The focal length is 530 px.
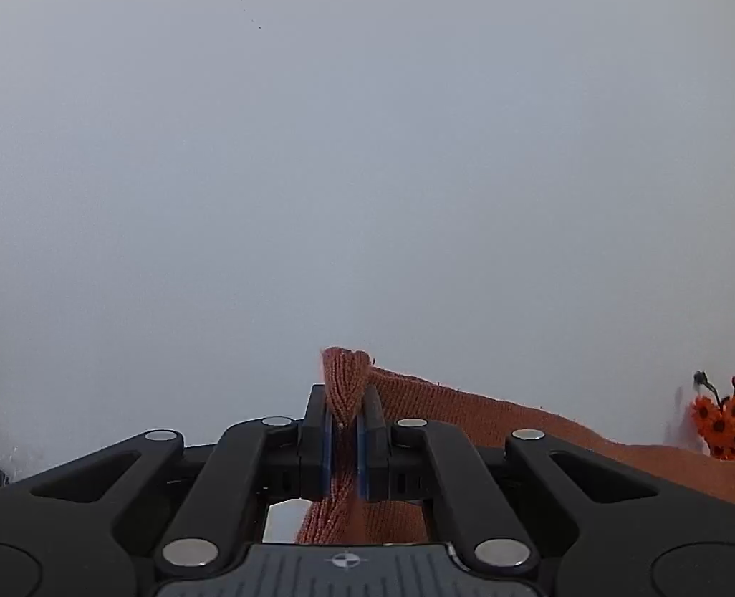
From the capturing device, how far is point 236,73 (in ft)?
2.283

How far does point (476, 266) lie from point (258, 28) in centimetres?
48.5

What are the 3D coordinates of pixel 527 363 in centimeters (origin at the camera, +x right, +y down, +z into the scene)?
(26.1, 10.8, 84.7)

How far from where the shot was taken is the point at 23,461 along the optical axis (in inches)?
24.79

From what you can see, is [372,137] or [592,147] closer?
[372,137]

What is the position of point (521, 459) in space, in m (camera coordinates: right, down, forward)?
(0.027, 0.029, 0.090)

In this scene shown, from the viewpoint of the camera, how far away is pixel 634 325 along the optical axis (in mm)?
912

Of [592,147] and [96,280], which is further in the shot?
[592,147]

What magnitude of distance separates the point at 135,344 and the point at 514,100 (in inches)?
27.34

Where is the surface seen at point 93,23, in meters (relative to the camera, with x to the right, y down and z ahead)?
(-0.394, -0.395, 0.628)

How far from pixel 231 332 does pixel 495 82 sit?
569mm

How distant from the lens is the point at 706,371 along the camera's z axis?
98.5 cm

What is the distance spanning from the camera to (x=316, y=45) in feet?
2.383

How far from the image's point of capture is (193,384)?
0.700 m

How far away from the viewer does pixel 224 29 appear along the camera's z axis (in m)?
0.686

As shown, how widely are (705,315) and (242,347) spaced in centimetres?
92.0

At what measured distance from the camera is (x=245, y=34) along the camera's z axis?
2.283 ft

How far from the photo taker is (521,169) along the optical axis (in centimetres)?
82.7

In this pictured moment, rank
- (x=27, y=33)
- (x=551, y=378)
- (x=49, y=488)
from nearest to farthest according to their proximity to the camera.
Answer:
(x=49, y=488)
(x=27, y=33)
(x=551, y=378)

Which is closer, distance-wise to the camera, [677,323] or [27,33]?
[27,33]

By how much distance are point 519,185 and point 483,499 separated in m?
0.813

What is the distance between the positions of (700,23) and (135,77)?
1.215m

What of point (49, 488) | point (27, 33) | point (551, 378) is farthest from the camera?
point (551, 378)
